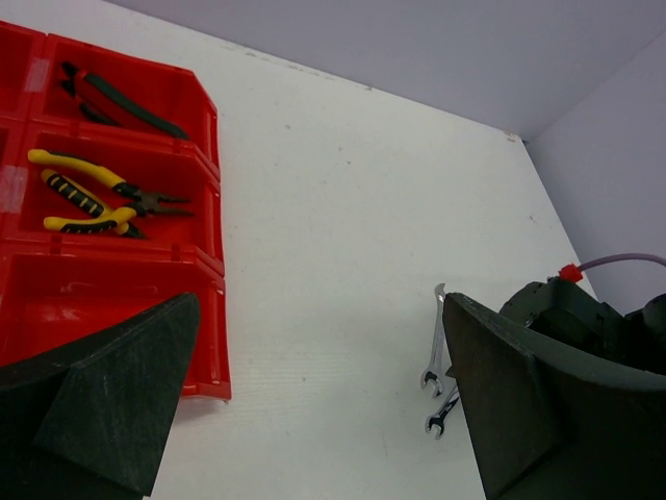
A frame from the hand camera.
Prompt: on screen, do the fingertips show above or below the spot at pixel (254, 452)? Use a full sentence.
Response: The fingertips appear above the spot at pixel (254, 452) in the camera image.

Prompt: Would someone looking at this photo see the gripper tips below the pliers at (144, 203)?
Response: Yes.

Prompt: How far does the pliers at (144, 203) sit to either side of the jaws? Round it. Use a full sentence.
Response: The lateral move that lines the hand up with the pliers at (144, 203) is 0.18 metres left.

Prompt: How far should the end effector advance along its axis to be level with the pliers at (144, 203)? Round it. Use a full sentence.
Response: Along where the gripper points, the separation between its tips and the pliers at (144, 203) is 0.21 metres.

